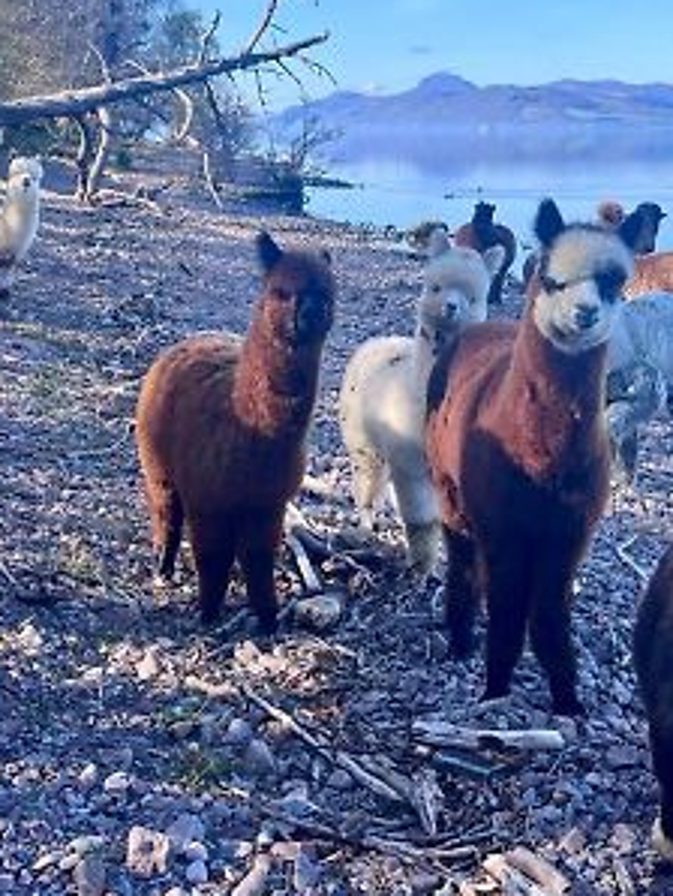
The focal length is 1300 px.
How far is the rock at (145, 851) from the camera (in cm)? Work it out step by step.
Edges: (145, 827), (145, 877)
Real size ≈ 16.1 cm
Apparent size = 877 − 827 = 50 px
Distance = focal length × real size ÷ apparent size = 1300 × 16.1 ÷ 50 = 418.6 cm
